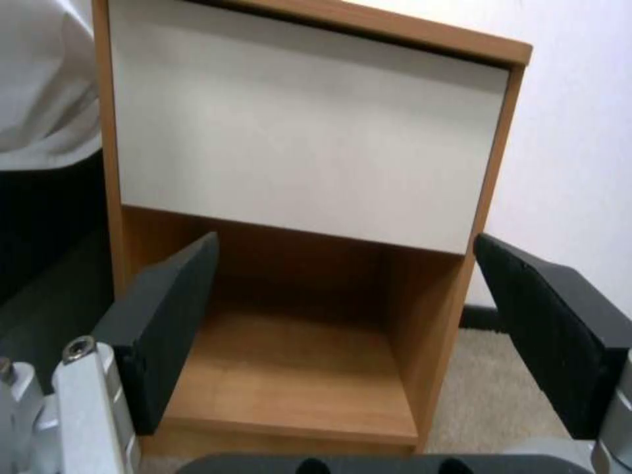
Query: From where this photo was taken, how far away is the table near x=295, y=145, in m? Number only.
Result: 0.324
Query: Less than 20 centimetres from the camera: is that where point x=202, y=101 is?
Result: nope
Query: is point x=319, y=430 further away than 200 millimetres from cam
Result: yep
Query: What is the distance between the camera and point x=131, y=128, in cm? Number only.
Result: 31.9
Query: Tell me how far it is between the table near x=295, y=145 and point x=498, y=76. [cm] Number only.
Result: 19.9
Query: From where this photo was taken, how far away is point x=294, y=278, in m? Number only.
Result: 0.678
